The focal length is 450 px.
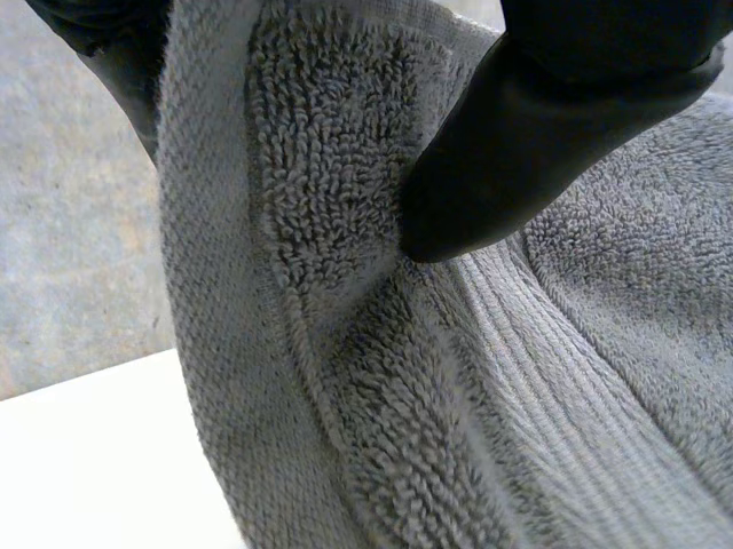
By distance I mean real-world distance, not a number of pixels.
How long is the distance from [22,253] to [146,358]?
17.7 cm

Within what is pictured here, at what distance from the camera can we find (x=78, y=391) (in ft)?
1.592

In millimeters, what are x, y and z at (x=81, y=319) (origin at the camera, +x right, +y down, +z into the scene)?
(-337, 49, 526)

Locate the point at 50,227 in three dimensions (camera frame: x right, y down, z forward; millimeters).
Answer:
(-355, -58, 499)

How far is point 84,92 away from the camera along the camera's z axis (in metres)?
0.493

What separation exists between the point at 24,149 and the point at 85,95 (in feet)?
0.283

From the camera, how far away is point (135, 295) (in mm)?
545

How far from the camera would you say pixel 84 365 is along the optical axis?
0.533 meters

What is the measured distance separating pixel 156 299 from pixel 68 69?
271 mm

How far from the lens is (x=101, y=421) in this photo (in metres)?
0.399

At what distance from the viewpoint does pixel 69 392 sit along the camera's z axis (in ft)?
1.598

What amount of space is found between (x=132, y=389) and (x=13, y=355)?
165 mm

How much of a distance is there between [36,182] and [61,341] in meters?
0.182

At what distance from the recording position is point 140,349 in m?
0.556

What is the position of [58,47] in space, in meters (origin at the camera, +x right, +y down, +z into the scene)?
(-0.331, -0.248, 0.478)

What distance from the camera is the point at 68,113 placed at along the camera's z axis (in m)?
0.490

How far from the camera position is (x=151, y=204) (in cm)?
53.7

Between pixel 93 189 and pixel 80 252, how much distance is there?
74 millimetres
